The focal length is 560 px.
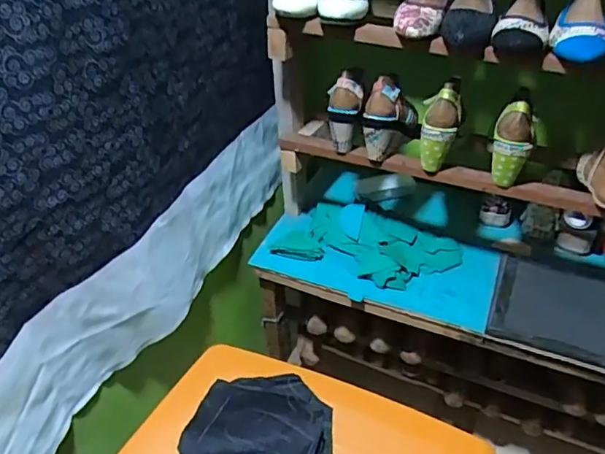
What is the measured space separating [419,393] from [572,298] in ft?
1.712

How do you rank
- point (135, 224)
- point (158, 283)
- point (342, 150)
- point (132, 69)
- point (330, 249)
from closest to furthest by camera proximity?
point (132, 69) → point (135, 224) → point (158, 283) → point (342, 150) → point (330, 249)

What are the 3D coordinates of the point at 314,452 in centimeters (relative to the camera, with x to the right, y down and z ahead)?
(1.7, 30.5, 75.3)

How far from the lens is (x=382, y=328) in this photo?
1.258 metres

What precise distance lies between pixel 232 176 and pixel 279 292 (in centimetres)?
31.8

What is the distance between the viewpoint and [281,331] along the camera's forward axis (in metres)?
1.443

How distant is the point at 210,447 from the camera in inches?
30.13

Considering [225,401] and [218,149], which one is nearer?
[225,401]

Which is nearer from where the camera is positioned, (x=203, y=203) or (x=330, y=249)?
(x=203, y=203)

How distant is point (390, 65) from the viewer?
101.7cm

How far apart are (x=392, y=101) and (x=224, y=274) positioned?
59.9cm

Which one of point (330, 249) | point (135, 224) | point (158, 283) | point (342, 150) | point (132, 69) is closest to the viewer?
point (132, 69)

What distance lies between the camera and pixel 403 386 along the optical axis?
1.491 metres

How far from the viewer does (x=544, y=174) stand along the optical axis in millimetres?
1196

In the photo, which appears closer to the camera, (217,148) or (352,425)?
(352,425)

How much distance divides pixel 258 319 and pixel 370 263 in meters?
0.381

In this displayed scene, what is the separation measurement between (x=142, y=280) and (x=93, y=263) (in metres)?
0.127

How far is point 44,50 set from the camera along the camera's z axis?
66.6 centimetres

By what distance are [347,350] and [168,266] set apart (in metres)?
0.665

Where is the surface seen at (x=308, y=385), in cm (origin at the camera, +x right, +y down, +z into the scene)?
(0.9, 24.4, 85.3)

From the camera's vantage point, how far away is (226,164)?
1156 mm

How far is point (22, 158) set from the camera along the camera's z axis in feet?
2.252

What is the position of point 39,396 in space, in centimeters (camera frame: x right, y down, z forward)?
(-39.2, 25.3, 82.8)
